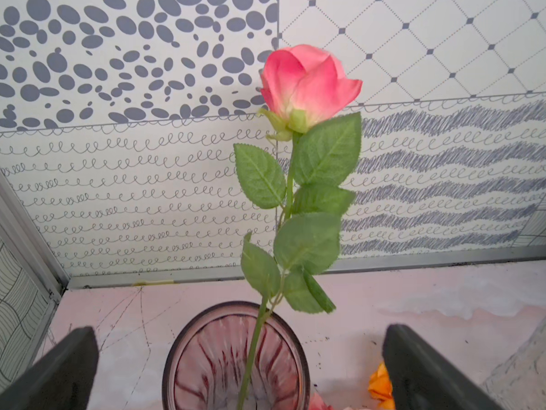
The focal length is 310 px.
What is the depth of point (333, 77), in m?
0.197
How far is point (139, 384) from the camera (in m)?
0.396
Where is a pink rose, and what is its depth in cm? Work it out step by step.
Pixel: (305, 82)
Endpoints: (266, 104), (341, 63)
Size in pixels = √((341 − 266)² + (104 − 63)²) = 85 px
Actual size ≈ 5.6 cm
Depth = focal length × actual size / size in pixels = 310 × 5.6 / 85 = 20.4 cm
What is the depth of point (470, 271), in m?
0.490
